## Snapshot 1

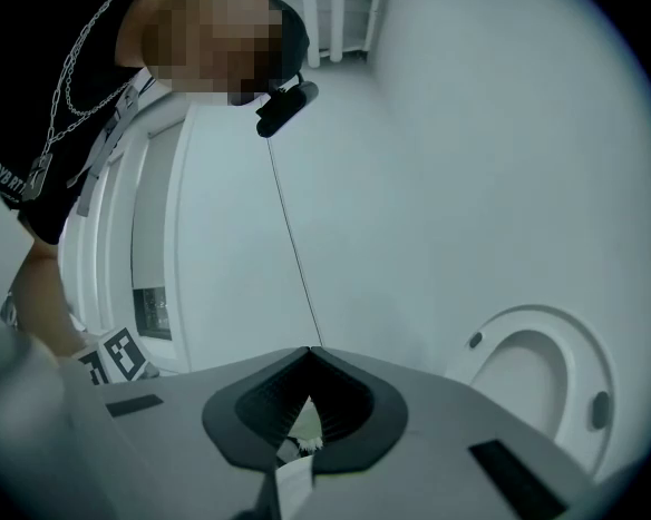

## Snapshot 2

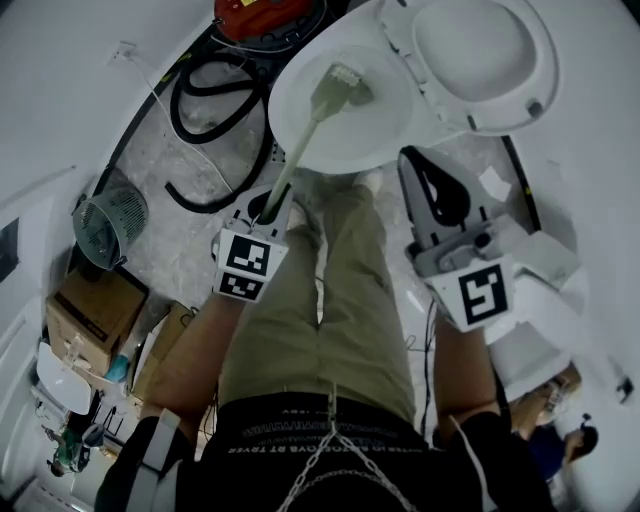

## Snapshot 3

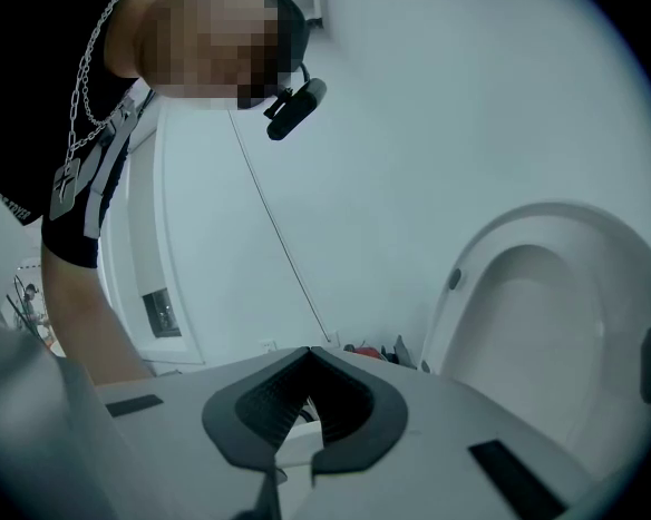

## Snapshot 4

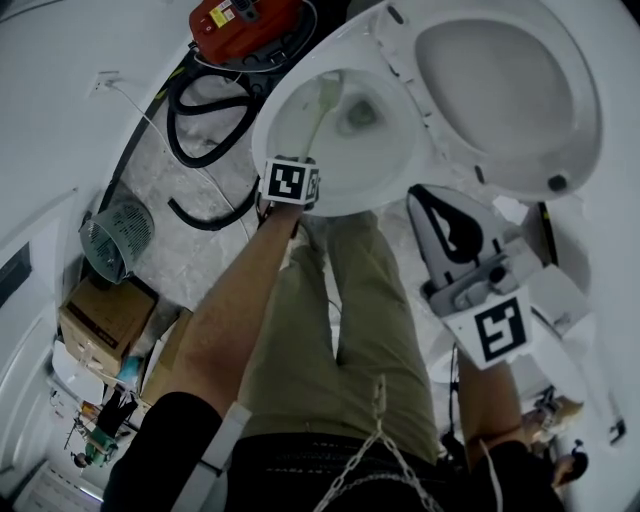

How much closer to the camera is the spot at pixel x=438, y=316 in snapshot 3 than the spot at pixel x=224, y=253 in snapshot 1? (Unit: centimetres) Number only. 52
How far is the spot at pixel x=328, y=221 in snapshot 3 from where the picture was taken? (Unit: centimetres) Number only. 76
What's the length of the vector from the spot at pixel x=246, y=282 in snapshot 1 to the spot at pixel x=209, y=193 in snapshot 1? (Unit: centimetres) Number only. 57
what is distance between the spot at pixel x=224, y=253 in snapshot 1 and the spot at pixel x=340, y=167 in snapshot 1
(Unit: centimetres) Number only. 75
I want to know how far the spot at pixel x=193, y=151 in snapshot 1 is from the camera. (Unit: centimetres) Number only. 82
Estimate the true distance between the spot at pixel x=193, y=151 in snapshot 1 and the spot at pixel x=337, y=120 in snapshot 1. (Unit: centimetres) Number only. 95
